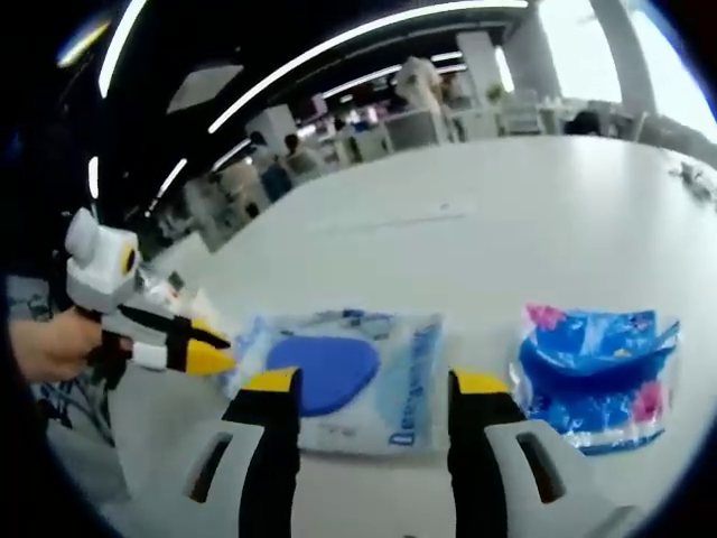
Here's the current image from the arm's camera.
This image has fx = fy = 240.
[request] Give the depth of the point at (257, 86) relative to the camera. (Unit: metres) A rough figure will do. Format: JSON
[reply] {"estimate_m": 2.92}
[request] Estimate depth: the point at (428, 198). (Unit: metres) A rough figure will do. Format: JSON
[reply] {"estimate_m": 0.40}
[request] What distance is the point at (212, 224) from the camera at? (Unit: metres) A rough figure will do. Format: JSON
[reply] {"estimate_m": 4.16}
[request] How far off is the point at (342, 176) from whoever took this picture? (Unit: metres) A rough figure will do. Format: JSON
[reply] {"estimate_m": 0.85}
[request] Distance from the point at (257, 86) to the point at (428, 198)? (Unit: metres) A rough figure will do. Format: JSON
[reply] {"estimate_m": 4.51}
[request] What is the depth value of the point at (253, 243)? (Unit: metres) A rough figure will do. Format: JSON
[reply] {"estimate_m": 0.57}
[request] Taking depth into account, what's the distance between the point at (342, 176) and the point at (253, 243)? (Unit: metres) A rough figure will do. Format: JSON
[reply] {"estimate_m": 0.45}
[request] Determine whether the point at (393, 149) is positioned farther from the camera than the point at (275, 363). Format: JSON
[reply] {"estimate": true}
